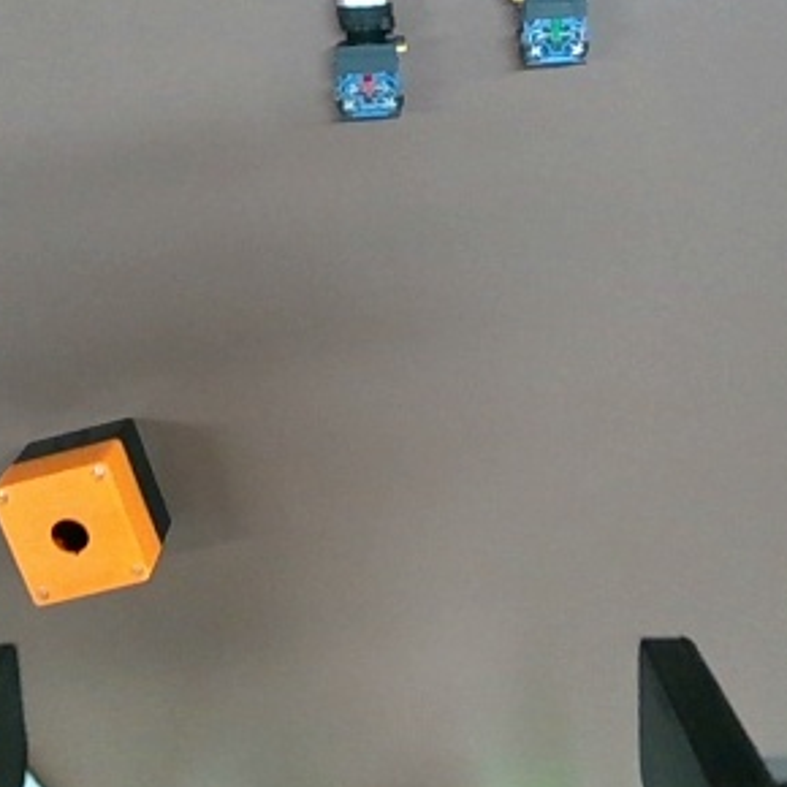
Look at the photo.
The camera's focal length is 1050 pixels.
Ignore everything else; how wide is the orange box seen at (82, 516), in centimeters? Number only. 8.8
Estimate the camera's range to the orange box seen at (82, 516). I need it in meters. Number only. 0.588
